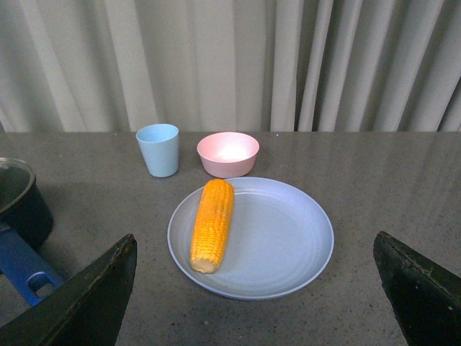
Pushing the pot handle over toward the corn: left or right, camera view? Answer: right
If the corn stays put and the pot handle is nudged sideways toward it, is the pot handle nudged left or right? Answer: right
